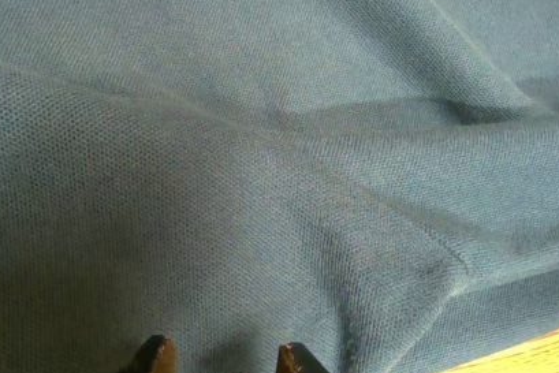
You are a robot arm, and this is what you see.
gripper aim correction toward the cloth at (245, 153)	Right by 1 centimetre, then up by 3 centimetres.
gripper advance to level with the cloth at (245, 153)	5 centimetres.
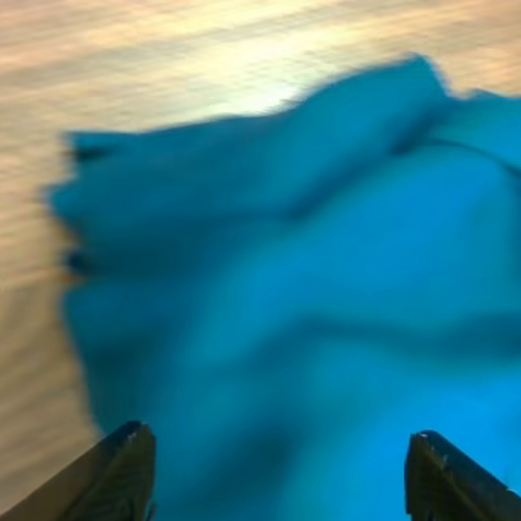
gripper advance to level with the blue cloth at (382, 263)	12 centimetres.
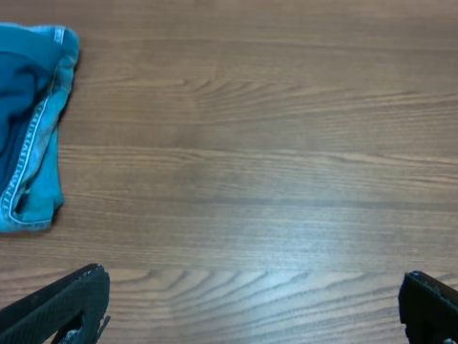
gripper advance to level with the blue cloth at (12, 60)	30 centimetres.
